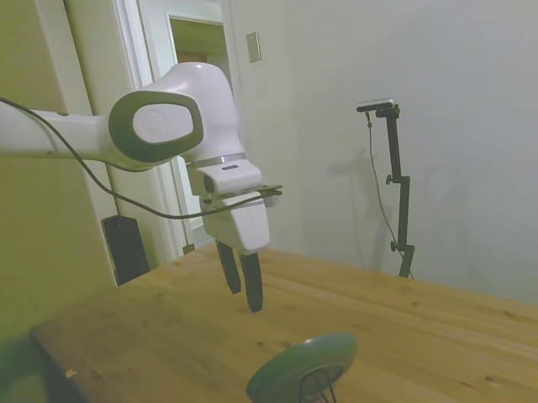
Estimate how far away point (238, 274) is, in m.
0.552
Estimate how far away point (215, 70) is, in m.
0.445
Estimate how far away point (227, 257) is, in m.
0.542
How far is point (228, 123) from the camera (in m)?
0.447
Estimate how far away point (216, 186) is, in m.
0.405
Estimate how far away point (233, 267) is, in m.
0.547
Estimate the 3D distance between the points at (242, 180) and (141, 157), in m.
0.123
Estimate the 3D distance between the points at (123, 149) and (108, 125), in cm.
3.5
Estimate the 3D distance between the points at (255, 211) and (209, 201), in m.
0.089
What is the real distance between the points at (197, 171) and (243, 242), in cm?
11.9
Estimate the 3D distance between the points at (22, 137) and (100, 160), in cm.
9.7
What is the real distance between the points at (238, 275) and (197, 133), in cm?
25.4
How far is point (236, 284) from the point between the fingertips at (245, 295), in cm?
4.1
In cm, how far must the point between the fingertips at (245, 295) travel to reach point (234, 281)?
4.2
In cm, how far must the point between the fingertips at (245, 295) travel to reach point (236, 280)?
4.2
